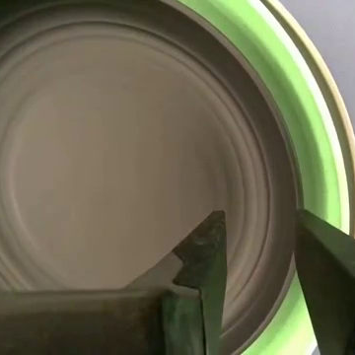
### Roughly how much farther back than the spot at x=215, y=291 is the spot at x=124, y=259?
98 millimetres.

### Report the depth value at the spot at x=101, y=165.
169 millimetres.

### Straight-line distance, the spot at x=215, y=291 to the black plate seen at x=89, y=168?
114 millimetres.

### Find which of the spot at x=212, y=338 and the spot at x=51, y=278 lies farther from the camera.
The spot at x=51, y=278.

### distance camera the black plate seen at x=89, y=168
172 millimetres.

